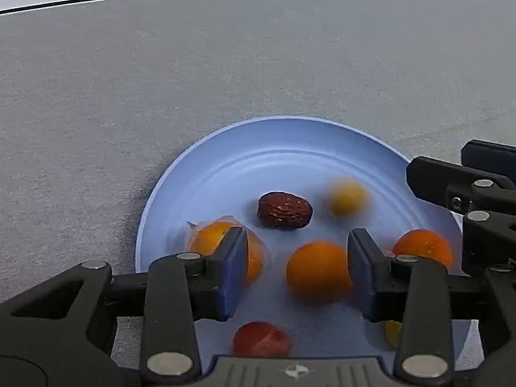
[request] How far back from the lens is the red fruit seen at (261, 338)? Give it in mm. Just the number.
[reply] 193
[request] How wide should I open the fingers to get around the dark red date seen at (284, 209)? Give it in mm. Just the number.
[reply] 22
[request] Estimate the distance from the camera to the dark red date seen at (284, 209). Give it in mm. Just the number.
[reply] 249
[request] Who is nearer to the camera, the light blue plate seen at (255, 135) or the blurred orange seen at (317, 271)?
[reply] blurred orange
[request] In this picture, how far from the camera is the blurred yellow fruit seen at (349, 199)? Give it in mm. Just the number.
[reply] 277
